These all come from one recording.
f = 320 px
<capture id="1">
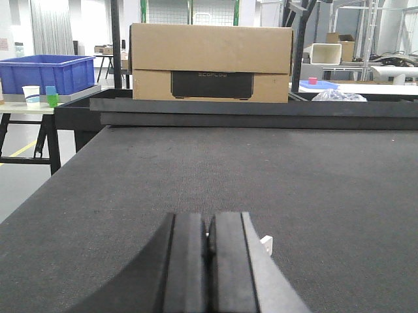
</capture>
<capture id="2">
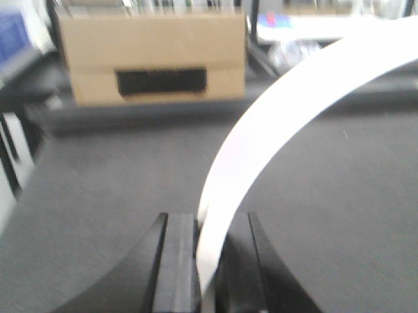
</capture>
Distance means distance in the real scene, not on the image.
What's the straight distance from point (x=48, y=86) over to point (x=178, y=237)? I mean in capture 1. approx. 145.2cm
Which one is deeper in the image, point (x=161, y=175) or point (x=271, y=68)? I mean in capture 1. point (x=271, y=68)
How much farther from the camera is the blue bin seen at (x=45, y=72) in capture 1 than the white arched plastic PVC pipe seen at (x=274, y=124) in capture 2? 126.5cm
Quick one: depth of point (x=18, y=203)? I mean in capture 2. approx. 63.2cm
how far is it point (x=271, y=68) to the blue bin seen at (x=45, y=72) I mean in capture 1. approx. 95.7cm
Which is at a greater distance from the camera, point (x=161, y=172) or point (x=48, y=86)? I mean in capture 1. point (x=48, y=86)
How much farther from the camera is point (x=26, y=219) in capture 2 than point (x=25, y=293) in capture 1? 28.4cm
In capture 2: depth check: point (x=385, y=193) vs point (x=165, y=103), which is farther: point (x=165, y=103)
